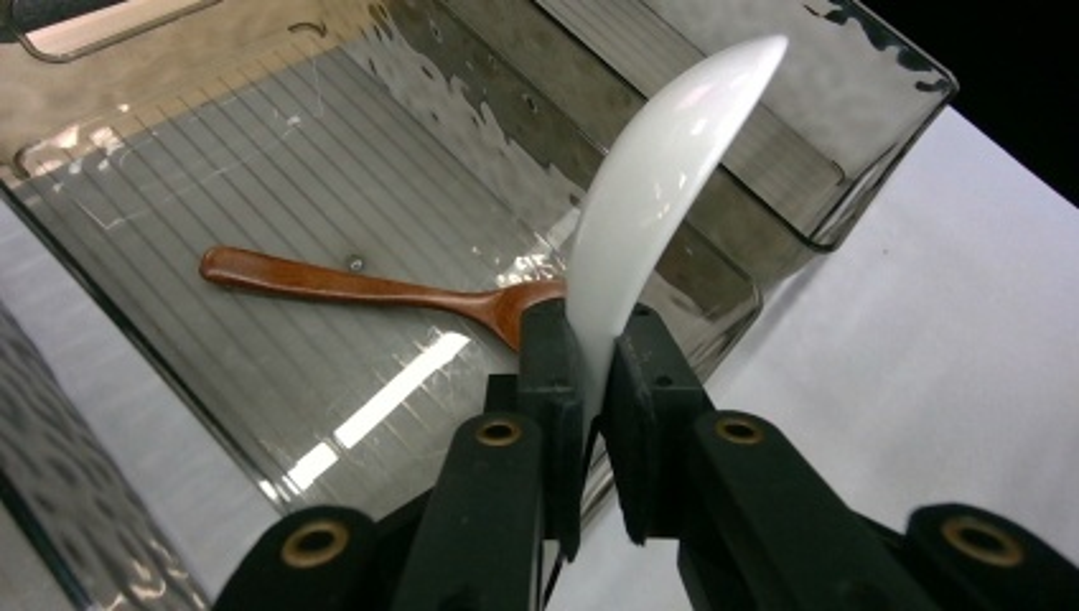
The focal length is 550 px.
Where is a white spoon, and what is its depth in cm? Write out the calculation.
Pixel: (673, 143)
Edges: (594, 178), (677, 222)
Size in pixels = √((677 - 594)² + (222 - 178)²) = 94 px
Physical size ≈ 1.5 cm
Distance from the camera = focal length × physical size / size in pixels = 550 × 1.5 / 94 = 8.8 cm
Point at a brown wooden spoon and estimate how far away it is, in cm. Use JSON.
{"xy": [237, 268], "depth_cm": 21.9}
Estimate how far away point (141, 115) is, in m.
0.244
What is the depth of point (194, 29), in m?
0.246
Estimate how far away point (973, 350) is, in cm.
30.4
